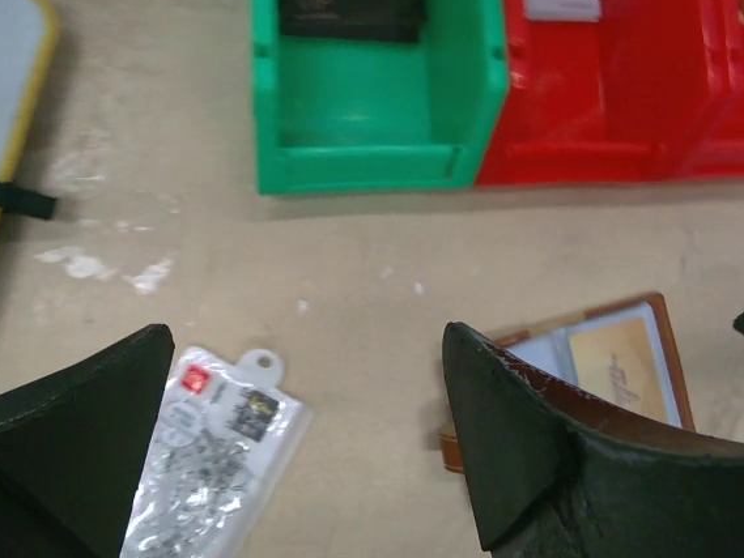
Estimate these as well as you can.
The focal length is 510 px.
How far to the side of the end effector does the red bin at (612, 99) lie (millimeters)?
Roughly 191 millimeters right for the red bin at (612, 99).
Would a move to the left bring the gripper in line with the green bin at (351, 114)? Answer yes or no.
No.
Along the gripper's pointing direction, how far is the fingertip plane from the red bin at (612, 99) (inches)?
That'd be 8.2 inches.
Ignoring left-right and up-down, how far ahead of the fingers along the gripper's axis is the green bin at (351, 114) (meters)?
It's 0.186 meters.
